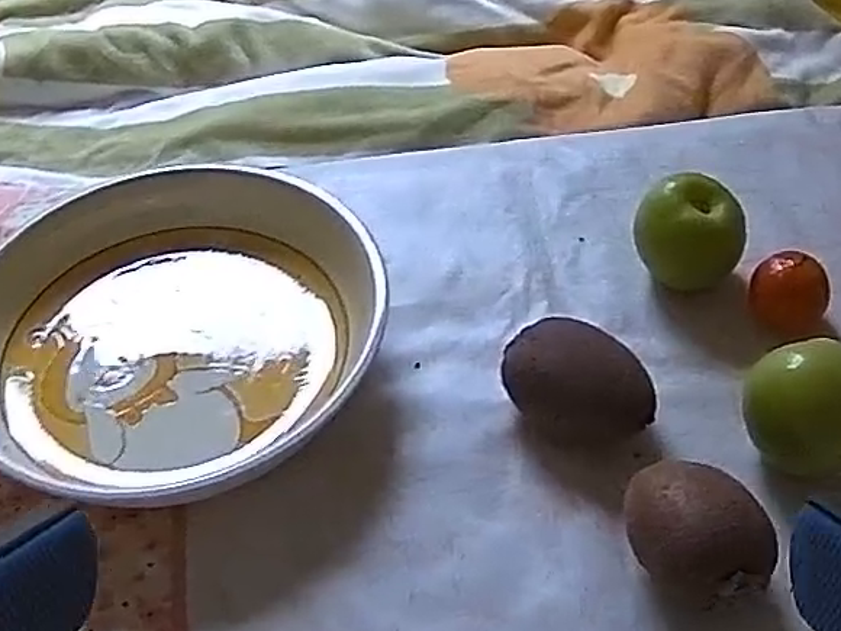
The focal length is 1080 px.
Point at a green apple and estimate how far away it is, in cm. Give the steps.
Location: (689, 222)
Endpoints: (648, 191), (729, 272)
Apparent size = √((729 - 648)² + (272 - 191)²) = 115 px
True size ≈ 5.3 cm
Depth = focal length × true size / apparent size = 1080 × 5.3 / 115 = 49.8 cm
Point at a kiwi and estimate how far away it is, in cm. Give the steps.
Location: (569, 373)
Endpoints: (522, 329), (628, 435)
Apparent size = √((628 - 522)² + (435 - 329)²) = 150 px
True size ≈ 6.1 cm
Depth = focal length × true size / apparent size = 1080 × 6.1 / 150 = 43.9 cm
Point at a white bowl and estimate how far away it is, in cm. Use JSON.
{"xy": [173, 328], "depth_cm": 48.9}
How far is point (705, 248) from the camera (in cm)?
47.8
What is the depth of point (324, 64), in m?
0.949
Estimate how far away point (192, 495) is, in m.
0.395
